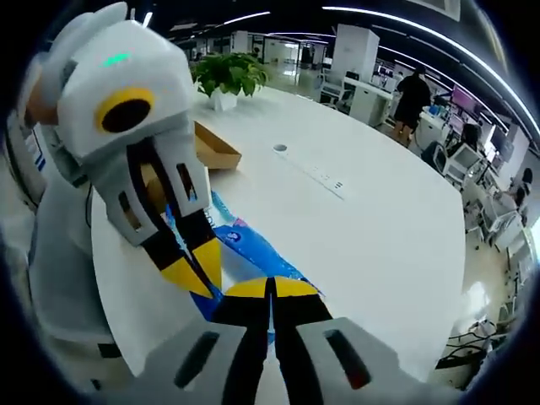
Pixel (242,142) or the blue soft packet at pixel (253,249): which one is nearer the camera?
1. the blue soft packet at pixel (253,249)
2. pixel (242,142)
1
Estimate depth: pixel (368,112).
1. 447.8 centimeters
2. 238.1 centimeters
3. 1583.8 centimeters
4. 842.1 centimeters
2
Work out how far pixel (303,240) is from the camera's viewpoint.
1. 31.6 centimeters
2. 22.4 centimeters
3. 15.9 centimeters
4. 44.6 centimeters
1
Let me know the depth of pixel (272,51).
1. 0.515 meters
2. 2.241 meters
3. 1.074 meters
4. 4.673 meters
4
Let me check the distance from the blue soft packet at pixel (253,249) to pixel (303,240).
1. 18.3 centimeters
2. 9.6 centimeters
1
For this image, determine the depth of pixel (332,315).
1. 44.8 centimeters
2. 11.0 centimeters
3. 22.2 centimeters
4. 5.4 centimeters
3
